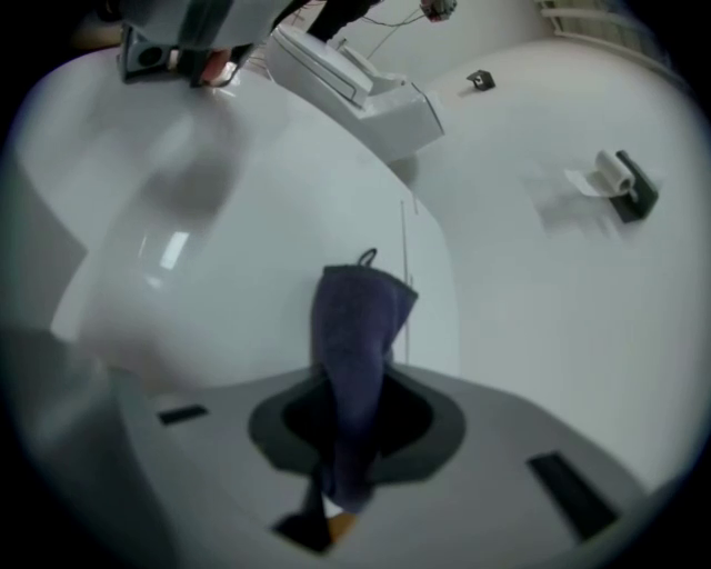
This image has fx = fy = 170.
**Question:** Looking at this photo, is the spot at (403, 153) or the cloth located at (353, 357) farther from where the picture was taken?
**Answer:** the spot at (403, 153)

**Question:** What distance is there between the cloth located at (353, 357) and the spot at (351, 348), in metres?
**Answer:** 0.005 m

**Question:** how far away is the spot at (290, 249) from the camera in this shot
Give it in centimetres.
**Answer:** 10.0 cm

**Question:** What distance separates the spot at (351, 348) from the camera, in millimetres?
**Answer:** 83 mm

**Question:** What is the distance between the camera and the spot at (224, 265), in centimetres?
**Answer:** 7.2 cm

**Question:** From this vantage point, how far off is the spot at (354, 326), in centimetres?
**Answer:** 8.8 cm

